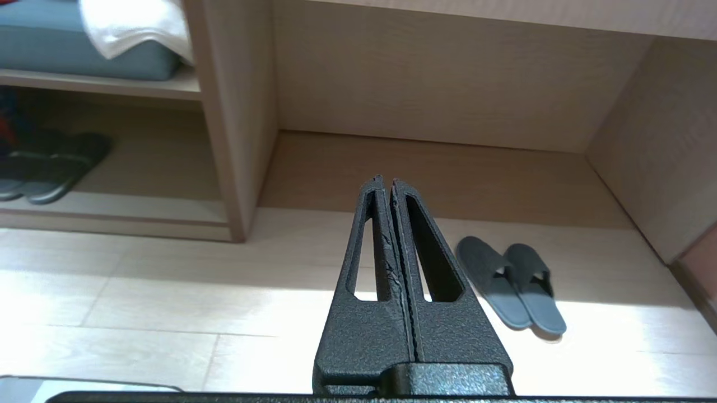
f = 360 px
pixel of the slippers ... (513, 282)
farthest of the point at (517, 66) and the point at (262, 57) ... The point at (517, 66)
